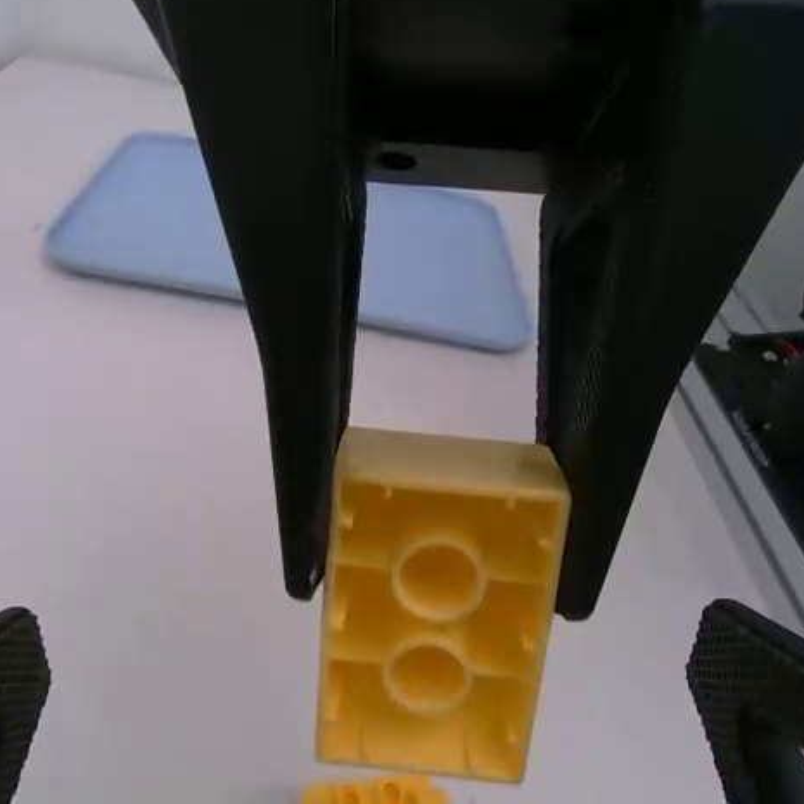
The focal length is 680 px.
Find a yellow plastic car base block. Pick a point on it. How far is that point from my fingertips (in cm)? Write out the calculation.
Where the fingertips would meet: at (371, 640), depth ≈ 9.5 cm
Yellow plastic car base block: at (446, 535), depth ≈ 8.9 cm
Ahead = object depth − fingertip depth = 8.9 − 9.5 = -0.6 cm
Right of the fingertips ≈ 1.0 cm
Down from the fingertips ≈ -1.6 cm
Straight-line distance = √(ahead² + right² + down²) = √((-0.6)² + 1.0² + (-1.6)²) = 2.0 cm
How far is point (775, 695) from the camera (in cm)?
7.6
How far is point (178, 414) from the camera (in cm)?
40.4
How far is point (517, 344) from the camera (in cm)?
53.6
